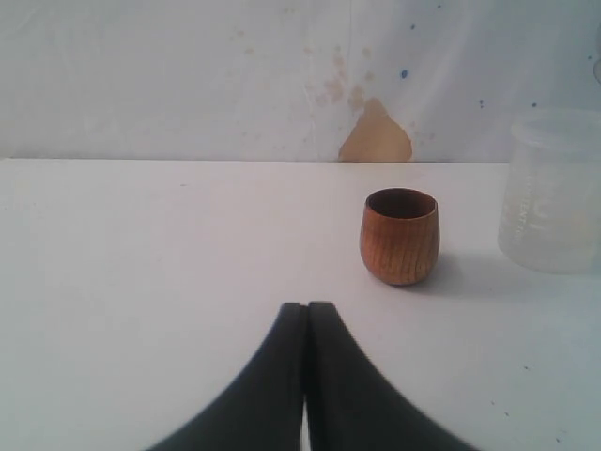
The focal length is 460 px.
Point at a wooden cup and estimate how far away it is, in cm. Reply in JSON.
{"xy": [400, 236], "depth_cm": 41.4}
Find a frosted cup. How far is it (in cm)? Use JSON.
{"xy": [554, 192], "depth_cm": 43.3}
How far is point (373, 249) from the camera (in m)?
0.434
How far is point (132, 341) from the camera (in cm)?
39.5
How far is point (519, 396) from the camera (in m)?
0.332
